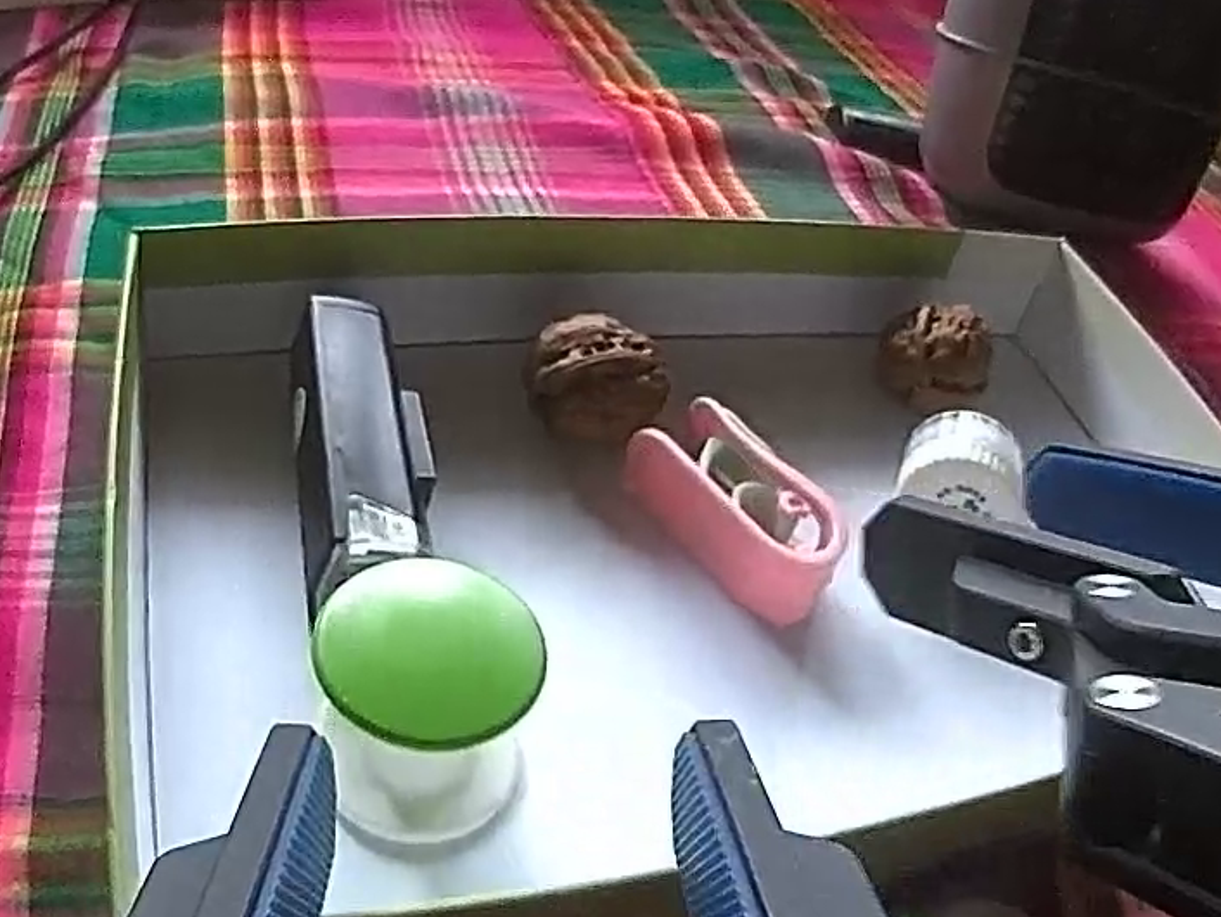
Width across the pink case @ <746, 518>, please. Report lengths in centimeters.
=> 2.6 centimeters
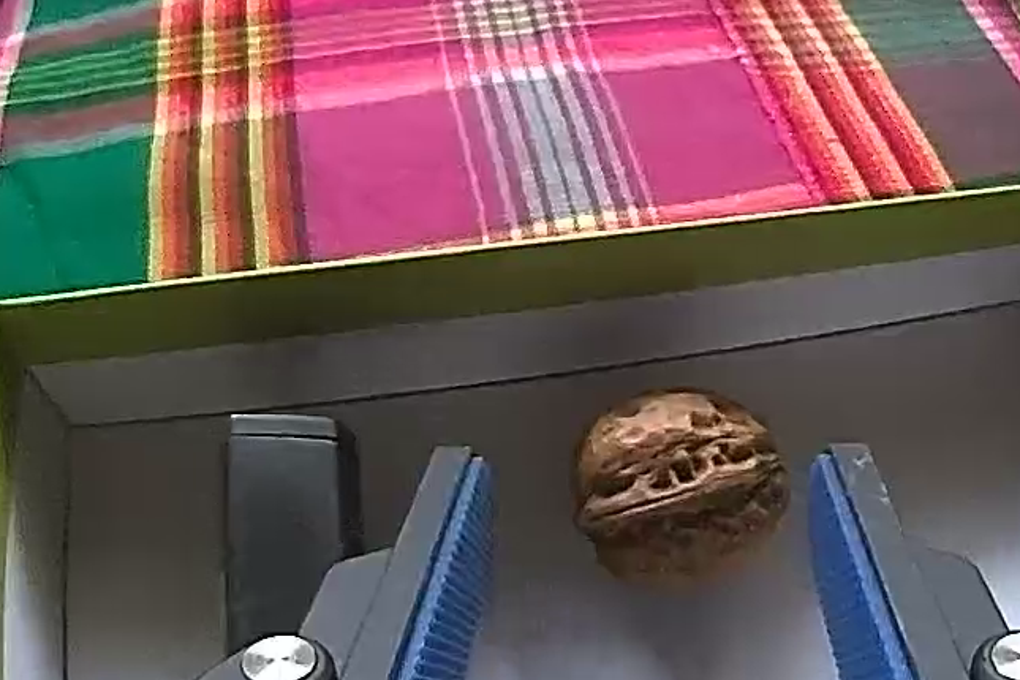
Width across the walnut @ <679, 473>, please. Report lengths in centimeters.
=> 2.9 centimeters
